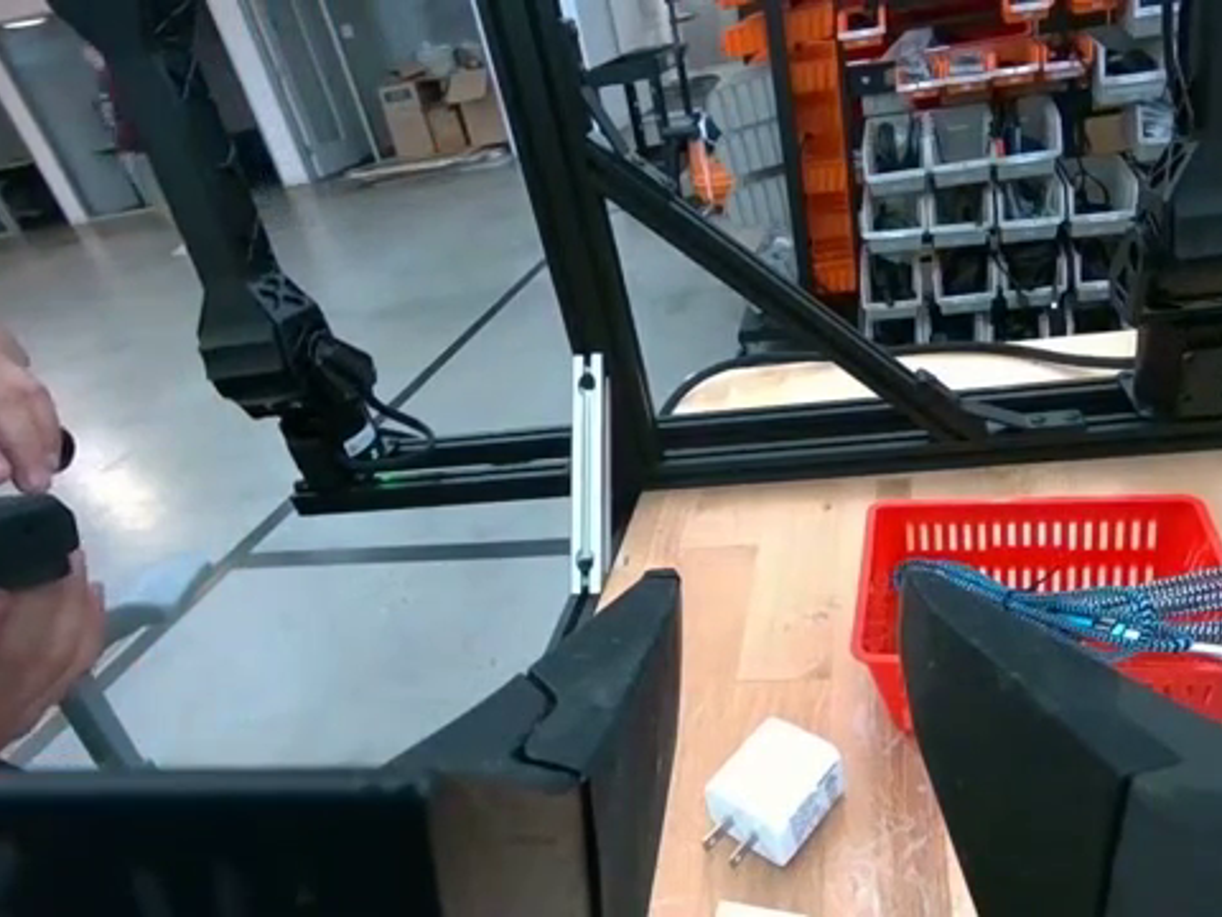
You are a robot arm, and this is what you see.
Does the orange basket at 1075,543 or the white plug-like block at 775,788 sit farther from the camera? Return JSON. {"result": "orange basket"}
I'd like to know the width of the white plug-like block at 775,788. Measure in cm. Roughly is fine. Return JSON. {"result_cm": 4}
